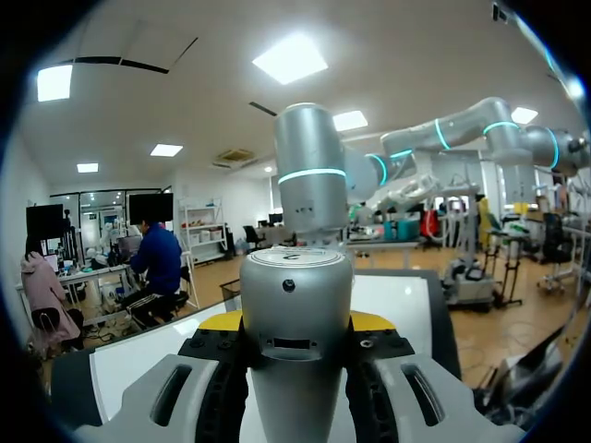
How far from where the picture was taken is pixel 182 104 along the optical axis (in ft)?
6.108

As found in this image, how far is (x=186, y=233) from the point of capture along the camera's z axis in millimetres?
4240

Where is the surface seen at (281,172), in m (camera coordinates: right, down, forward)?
(-0.026, -0.077, 0.260)

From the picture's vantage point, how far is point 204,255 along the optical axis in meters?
4.673

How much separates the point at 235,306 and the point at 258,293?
0.427 metres

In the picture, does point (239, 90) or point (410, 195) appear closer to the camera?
point (410, 195)

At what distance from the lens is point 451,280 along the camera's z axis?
67.59 inches

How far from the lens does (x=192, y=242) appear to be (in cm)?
426.7

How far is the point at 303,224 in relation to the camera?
0.249 metres

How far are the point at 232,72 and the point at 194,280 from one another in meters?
3.441

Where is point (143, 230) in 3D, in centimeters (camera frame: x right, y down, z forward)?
(-136.7, 1.6, 130.5)

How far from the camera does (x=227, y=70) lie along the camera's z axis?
4.863ft

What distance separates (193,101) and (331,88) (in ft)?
6.004

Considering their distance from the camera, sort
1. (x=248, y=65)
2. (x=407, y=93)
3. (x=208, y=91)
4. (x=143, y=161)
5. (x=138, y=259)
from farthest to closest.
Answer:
(x=143, y=161) > (x=407, y=93) > (x=208, y=91) > (x=248, y=65) > (x=138, y=259)

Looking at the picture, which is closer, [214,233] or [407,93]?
[407,93]

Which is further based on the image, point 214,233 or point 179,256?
point 214,233

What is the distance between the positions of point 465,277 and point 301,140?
211.5 cm

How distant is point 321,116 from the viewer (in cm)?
24.6

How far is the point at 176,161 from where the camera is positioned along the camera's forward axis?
383.6 cm

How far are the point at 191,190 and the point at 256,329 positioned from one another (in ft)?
18.020

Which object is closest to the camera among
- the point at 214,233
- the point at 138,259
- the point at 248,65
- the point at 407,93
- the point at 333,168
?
the point at 333,168

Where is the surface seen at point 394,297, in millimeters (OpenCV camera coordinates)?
(281, 206, 508)

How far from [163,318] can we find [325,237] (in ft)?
6.650
